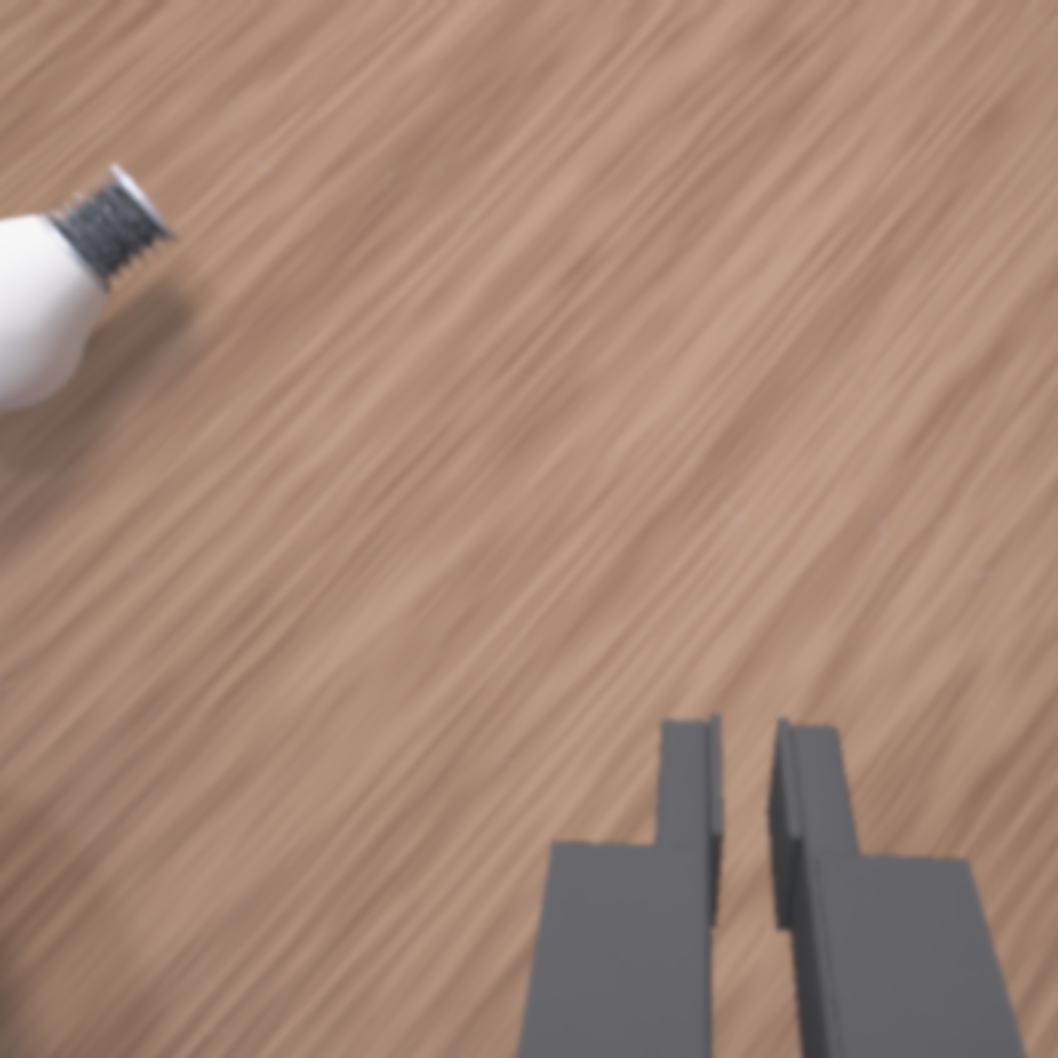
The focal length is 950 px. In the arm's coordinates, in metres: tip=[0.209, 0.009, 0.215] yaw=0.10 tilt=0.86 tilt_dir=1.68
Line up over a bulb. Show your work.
Bulb: pixel (7, 298)
Spot straight below the gripper: (711, 799)
Error right in the picture: about -0.188 m
Error up in the picture: about 0.117 m
Picture right, in the arm's axes = (cos(yaw), sin(yaw)) = (cos(0.10), sin(0.10)) = (0.995, 0.100)
Picture up, in the arm's axes = (-sin(yaw), cos(yaw)) = (-0.100, 0.995)
Move = error right * picture right + error up * picture up = -0.188 * (0.995, 0.100) + 0.117 * (-0.100, 0.995) = (-0.199, 0.098) m
New position = tip + move = (0.209, 0.009) + (-0.199, 0.098) = (0.010, 0.107) m
Length of the move = sqrt((-0.199)^2 + 0.098^2) = 0.222 m
Already lined up (within 0.02 m)? 0.222 >= 0.02, so no
